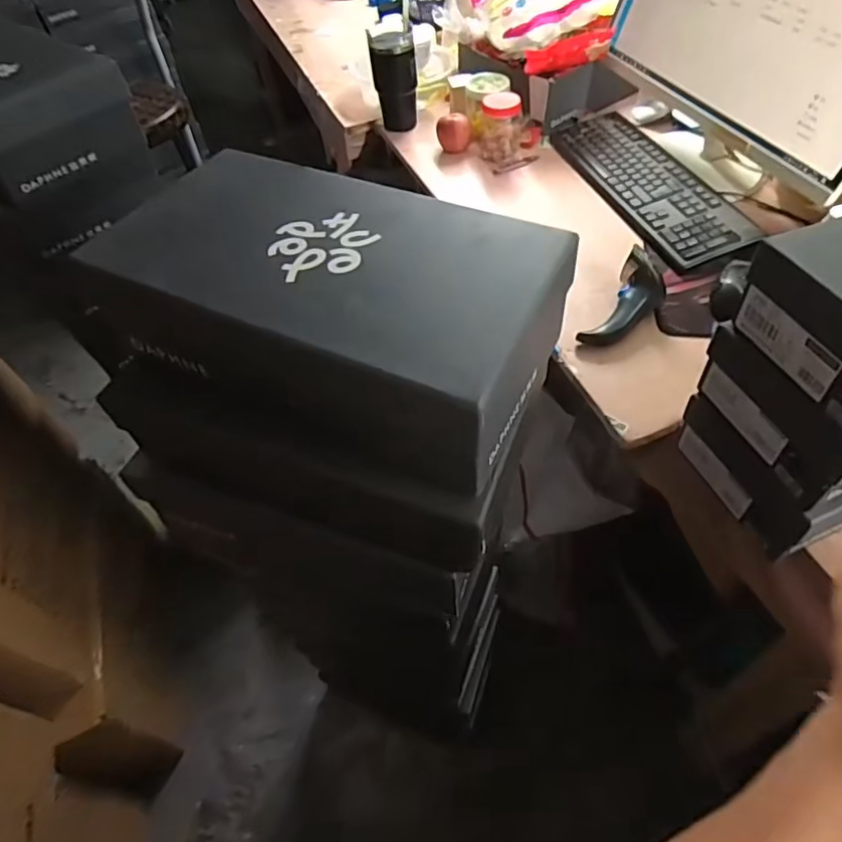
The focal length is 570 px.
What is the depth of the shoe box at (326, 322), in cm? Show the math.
Edge pixels: (105, 229), (541, 383)
True size ≈ 32.5 cm
Size in the image = √((541 − 105)² + (383 − 229)²) = 462 px
Distance = focal length × true size ÷ size in the image = 570 × 32.5 ÷ 462 = 40.1 cm
